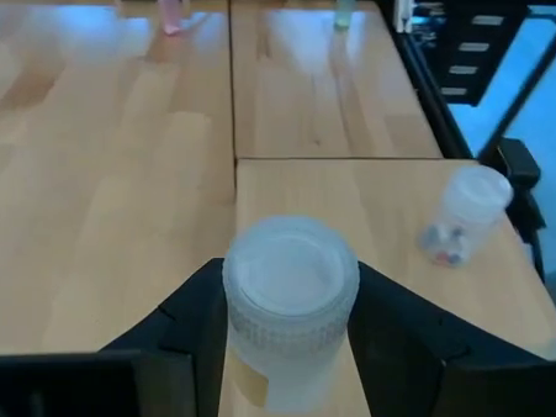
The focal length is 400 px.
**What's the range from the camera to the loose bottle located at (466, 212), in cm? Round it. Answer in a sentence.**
From the viewpoint of this photo, the loose bottle located at (466, 212) is 23 centimeters away.

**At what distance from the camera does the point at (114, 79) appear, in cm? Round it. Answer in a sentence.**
From the lens, the point at (114, 79) is about 46 centimeters away.

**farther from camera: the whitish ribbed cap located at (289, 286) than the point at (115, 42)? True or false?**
False.

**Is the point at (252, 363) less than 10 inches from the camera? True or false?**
True.

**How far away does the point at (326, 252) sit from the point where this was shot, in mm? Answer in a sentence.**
Measured from the camera, the point at (326, 252) is 97 millimeters away.

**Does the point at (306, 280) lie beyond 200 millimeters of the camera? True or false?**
False.

